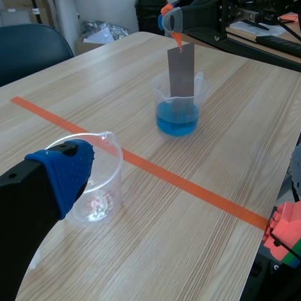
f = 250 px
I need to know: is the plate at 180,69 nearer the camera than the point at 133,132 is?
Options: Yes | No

Yes

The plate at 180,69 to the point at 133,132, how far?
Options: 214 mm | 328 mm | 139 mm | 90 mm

139 mm

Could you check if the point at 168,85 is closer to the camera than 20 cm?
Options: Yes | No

No

